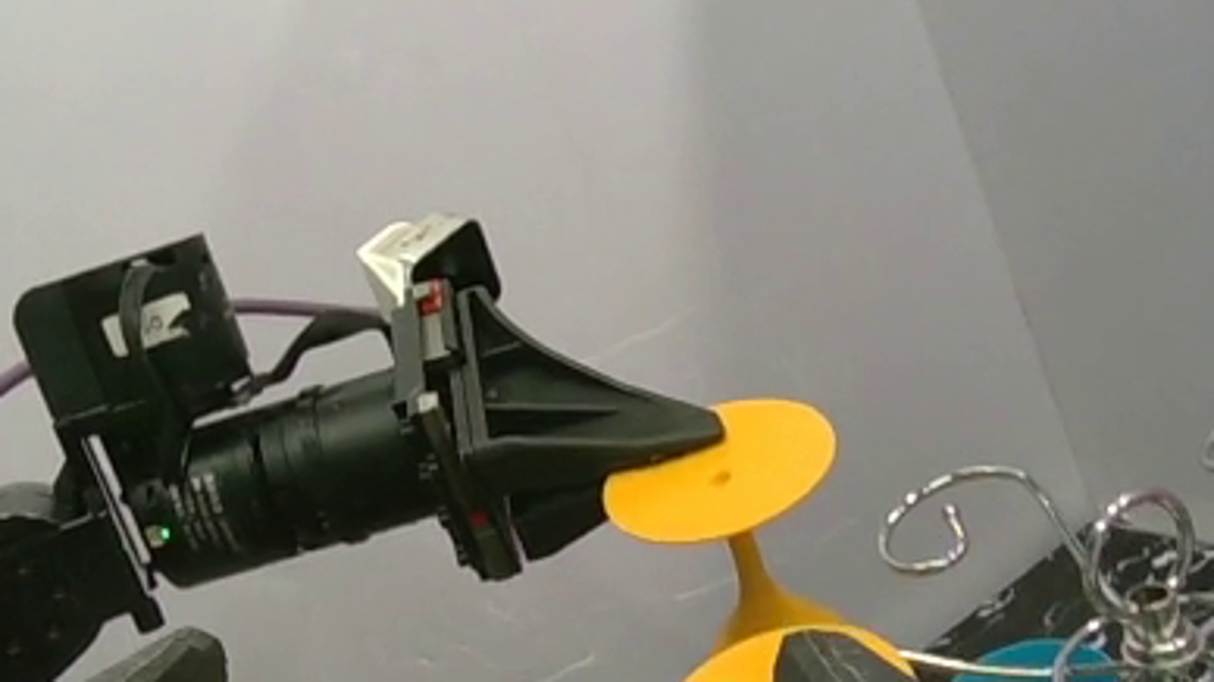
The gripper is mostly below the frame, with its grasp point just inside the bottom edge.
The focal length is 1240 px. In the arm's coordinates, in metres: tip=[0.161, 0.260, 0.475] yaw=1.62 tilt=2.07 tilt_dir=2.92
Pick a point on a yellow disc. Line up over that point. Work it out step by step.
Yellow disc: at (721, 492)
Where the gripper would land: below the picture
Error right in the picture ≈ 0.034 m
Error up in the picture ≈ 0.227 m
Picture right, in the arm's axes = (cos(yaw), sin(yaw)) = (cos(1.62), sin(1.62)) = (-0.049, 0.999)
Picture up, in the arm's axes = (-sin(yaw), cos(yaw)) = (-0.999, -0.049)
Move = error right × picture right + error up × picture up = 0.034 × (-0.049, 0.999) + 0.227 × (-0.999, -0.049) = (-0.228, 0.023) m
Target = tip + move = (0.161, 0.260) + (-0.228, 0.023) = (-0.067, 0.283) m
Distance to move = √((-0.228)² + 0.023²) = 0.229 m
Lined up already (within 0.02 m)? 0.229 ≥ 0.02, so no
